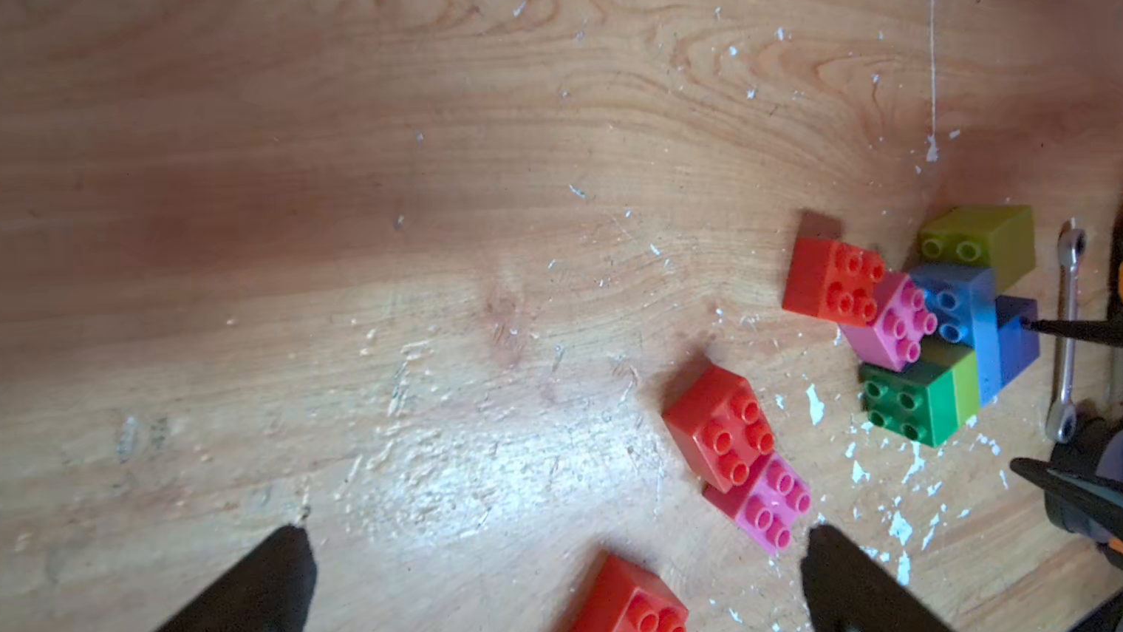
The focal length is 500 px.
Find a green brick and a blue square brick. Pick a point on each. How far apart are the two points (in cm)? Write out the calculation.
Green brick: at (977, 236), depth ≈ 24.2 cm
Blue square brick: at (957, 288), depth ≈ 23.7 cm
Gap across the image ≈ 2.7 cm
Depth gap = 24.2 − 23.7 = 0.5 cm
Total distance = √(gap across the image² + depth gap²) = √(2.7² + 0.5²) = 2.7 cm
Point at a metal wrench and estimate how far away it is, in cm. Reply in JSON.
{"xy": [1060, 426], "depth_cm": 33.5}
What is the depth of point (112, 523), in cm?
12.7
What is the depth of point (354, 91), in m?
0.141
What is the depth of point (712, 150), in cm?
19.6
